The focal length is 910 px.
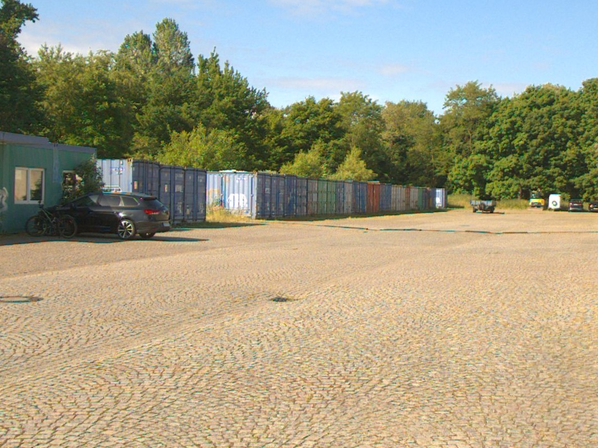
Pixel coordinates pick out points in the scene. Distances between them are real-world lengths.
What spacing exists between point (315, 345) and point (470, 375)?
2256 mm

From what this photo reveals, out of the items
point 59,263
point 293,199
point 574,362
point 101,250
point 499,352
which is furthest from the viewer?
point 293,199

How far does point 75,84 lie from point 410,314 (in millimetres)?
64624

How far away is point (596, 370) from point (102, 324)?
19.5 feet

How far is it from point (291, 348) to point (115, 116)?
67.8 metres

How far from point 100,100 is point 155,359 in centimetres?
6732

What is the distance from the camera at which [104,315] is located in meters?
11.9

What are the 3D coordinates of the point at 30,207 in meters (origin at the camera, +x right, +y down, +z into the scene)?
(-9.04, -0.54, 30.77)

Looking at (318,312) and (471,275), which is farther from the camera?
(471,275)

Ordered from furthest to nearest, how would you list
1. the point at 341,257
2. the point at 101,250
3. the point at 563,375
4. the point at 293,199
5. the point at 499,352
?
1. the point at 293,199
2. the point at 101,250
3. the point at 341,257
4. the point at 499,352
5. the point at 563,375

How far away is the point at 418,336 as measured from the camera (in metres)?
10.1

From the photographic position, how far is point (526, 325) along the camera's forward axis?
430 inches

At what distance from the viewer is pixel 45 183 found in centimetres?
3181

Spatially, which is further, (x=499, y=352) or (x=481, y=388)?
(x=499, y=352)

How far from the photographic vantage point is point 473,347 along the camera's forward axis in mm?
9252

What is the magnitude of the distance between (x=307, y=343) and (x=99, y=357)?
2190mm

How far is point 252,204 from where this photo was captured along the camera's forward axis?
51.4 metres

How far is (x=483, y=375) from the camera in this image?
25.3 ft

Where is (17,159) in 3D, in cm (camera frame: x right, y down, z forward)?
(-922, -202, 2995)

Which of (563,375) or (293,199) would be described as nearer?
(563,375)

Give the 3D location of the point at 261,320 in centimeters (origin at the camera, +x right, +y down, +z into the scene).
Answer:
(-48, 119, 1182)

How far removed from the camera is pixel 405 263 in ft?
73.9

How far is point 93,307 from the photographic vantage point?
1245 cm
